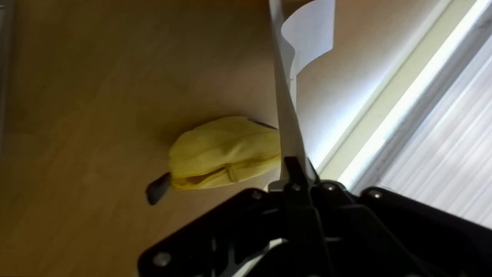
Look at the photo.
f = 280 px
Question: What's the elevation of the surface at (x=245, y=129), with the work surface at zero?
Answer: 33 millimeters.

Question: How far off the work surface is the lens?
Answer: 288 millimeters.

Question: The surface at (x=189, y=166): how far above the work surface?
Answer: 72 millimeters.

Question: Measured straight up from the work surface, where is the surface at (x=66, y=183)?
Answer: 0 millimeters.

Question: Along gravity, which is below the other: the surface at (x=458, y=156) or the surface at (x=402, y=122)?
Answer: The surface at (x=402, y=122).

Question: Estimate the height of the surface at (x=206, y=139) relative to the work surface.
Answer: 38 millimeters.

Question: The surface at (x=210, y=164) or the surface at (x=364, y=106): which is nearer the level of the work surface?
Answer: The surface at (x=364, y=106).

